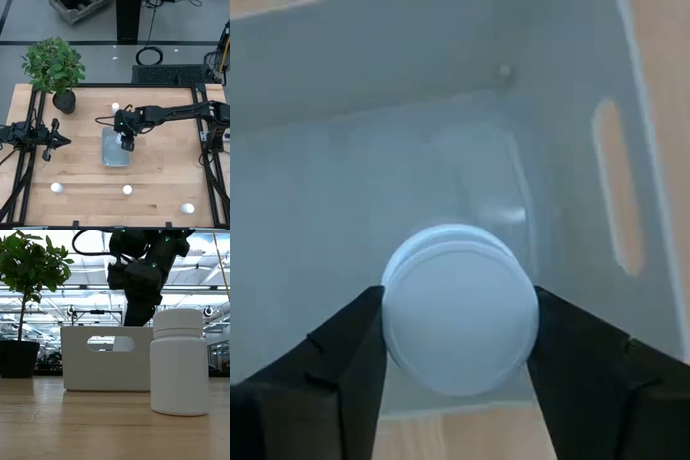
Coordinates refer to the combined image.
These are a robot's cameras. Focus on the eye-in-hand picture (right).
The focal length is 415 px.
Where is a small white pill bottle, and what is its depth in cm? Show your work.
Location: (457, 325)
Endpoints: (457, 223), (463, 395)
Size in pixels = √((463 − 457)² + (395 − 223)²) = 172 px
Real size ≈ 4.0 cm
Depth = focal length × real size / size in pixels = 415 × 4.0 / 172 = 9.7 cm
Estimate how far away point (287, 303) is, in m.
0.205
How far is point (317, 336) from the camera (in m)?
0.075
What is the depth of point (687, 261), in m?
0.191
